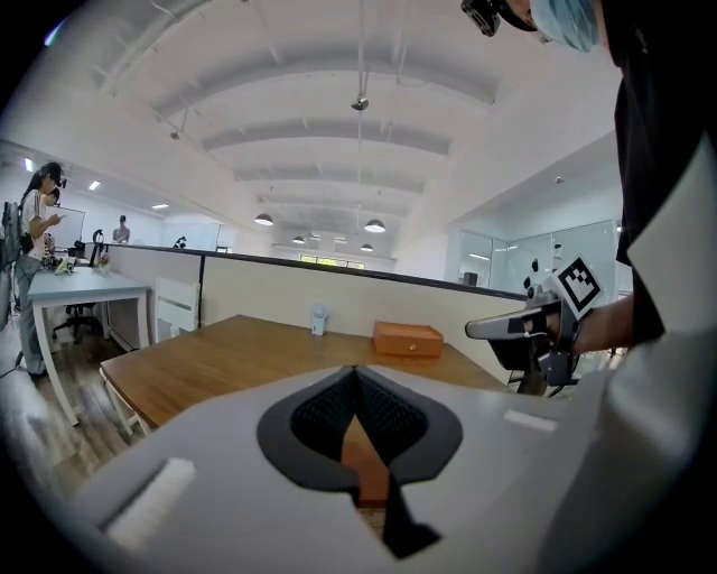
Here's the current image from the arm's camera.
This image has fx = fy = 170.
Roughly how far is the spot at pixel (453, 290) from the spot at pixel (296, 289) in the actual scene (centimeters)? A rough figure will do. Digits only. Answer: 71
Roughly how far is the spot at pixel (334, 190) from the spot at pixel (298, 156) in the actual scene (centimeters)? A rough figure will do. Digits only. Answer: 146
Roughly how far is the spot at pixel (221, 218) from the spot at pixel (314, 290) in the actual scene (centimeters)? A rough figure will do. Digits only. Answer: 500
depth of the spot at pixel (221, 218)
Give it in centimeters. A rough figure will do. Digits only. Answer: 372
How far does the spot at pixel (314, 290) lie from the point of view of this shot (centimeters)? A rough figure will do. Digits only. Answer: 71
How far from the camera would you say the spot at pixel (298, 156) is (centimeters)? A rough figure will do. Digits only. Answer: 329
